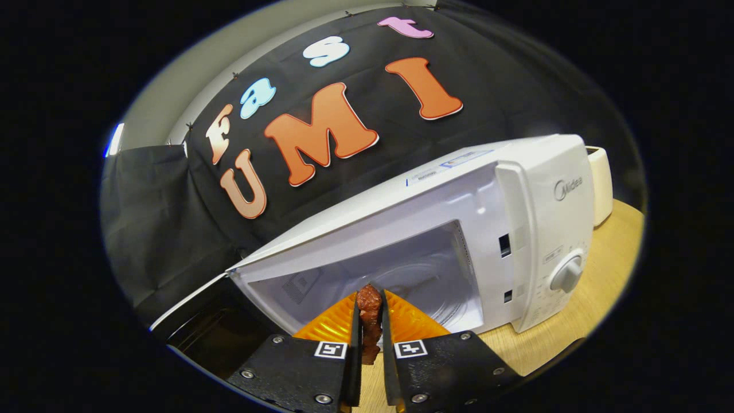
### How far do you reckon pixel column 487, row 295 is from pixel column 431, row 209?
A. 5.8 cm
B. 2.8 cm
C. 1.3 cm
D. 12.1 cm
D.

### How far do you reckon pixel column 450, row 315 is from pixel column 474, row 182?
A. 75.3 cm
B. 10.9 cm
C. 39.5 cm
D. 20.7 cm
D.

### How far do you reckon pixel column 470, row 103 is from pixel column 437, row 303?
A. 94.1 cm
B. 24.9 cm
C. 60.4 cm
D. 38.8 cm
C.

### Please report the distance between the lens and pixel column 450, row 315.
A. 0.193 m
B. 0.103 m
A.

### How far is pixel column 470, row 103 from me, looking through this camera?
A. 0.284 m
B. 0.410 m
B.

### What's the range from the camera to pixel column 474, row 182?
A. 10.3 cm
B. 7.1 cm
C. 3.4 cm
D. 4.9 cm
A.

